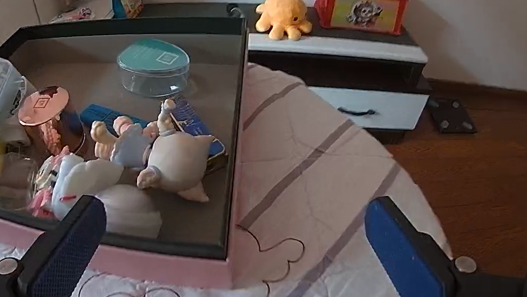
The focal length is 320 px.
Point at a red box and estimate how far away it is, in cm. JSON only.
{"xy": [371, 10], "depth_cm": 102.7}
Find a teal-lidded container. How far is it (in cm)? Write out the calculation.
Position in the image: (152, 66)
Edge pixels: (119, 67), (189, 67)
Apparent size = 189 - 119 = 70 px
Actual size ≈ 6.5 cm
Distance = focal length · actual size / apparent size = 320 · 6.5 / 70 = 29.7 cm
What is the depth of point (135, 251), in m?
0.136
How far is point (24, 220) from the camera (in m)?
0.139
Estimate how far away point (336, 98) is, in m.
1.065
